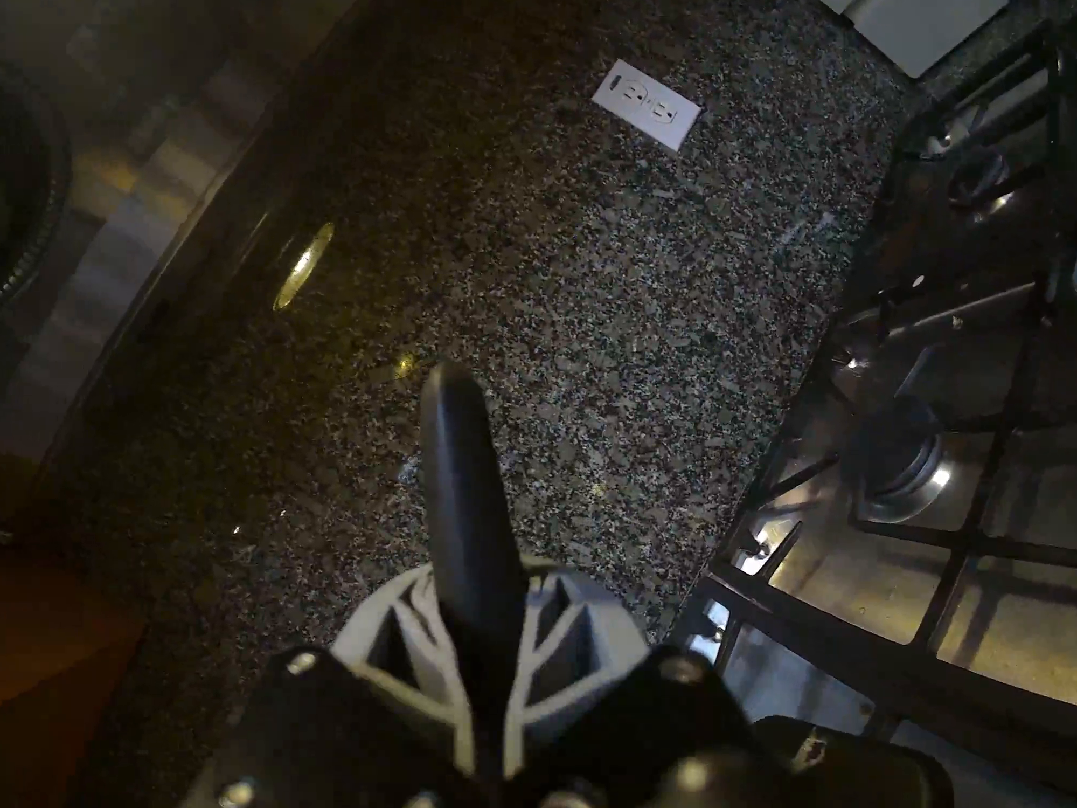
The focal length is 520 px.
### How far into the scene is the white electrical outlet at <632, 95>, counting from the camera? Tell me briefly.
Along the camera's viewing axis, the white electrical outlet at <632, 95> is 56.2 centimetres out.

